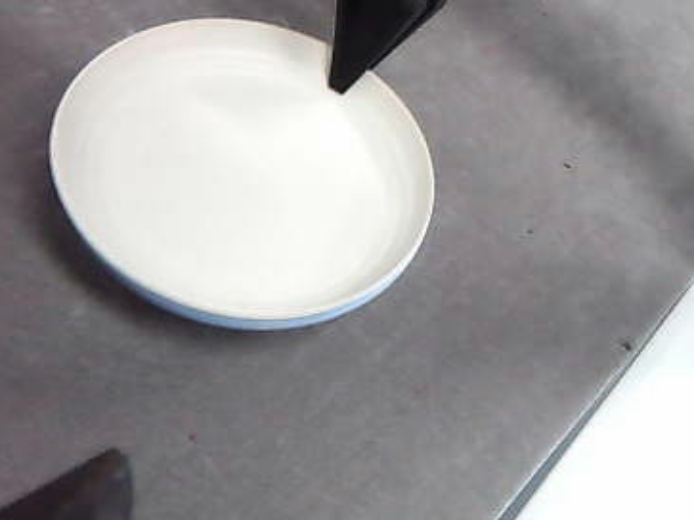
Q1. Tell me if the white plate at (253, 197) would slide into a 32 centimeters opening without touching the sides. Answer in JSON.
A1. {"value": true}

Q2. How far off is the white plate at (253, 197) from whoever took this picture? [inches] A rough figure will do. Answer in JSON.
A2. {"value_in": 21}

